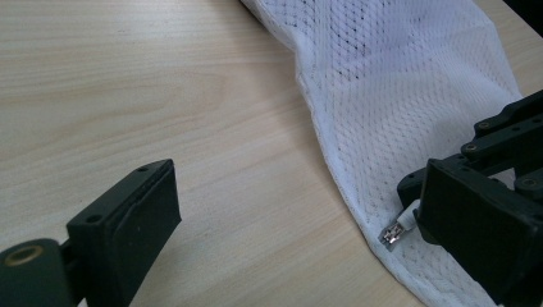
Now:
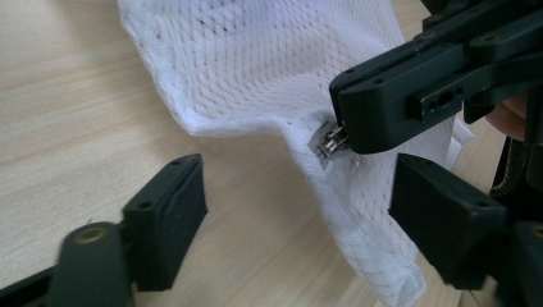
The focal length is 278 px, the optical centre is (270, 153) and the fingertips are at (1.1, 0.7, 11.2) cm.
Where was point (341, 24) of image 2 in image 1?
[452, 68]
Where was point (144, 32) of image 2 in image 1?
[311, 84]
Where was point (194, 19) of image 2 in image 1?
[334, 71]
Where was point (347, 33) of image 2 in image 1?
[458, 76]
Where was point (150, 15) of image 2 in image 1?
[316, 73]
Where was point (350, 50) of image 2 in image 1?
[461, 94]
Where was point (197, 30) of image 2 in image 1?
[337, 79]
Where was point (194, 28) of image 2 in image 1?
[334, 78]
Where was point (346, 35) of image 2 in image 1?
[457, 78]
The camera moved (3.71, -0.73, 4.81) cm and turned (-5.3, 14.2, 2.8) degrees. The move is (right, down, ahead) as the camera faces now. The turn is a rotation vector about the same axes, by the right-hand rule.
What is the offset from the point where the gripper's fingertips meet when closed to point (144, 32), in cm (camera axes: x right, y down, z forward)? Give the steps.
In image 1: (311, 84)
Lens distortion: small
With the camera's turn undone = (311, 84) rotated by (5.3, -14.2, -2.8) degrees = (238, 56)
Parallax in x = 238 − 144 = 94 px
Pixels from centre = 238 − 270 = -32 px
Depth = (focal length × move right − pixels from centre × move ahead) ÷ parallax = (278 × 3.71 − (-32) × 4.81) ÷ 94 = (1031.38 − (-153.92)) ÷ 94 = 1185.3 ÷ 94 = 12.6 cm
Right of the camera = (x − centre x) × depth ÷ focal length = (144 − 270) × 12.6 ÷ 278 = -5.7 cm
Down from the camera = (y − centre y) × depth ÷ focal length = (32 − 153) × 12.6 ÷ 278 = -5.5 cm
From the fingertips = (right, down, depth) − fingertips = (-5.7, -5.5, 12.6) − (1.1, 0.7, 11.2) = (-6.8, -6.2, 1.4) cm
If I closed now, would that point be between the fingertips? no
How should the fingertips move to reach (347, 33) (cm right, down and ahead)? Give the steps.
In image 1: (458, 76)
Lens distortion: small, but there's too little parallax to triangulate reliably
Estimated depth ≈ 23.0 cm
Right of the camera = (x − centre x) × depth ÷ focal length = (347 − 270) × 23.0 ÷ 278 = 6.4 cm
Down from the camera = (y − centre y) × depth ÷ focal length = (33 − 153) × 23.0 ÷ 278 = -9.9 cm
From the fingertips = (right, down, depth) − fingertips = (6.4, -9.9, 23.0) − (1.1, 0.7, 11.2) = (5.3, -10.6, 11.8) cm
If I closed now, would that point be between the fingertips? no
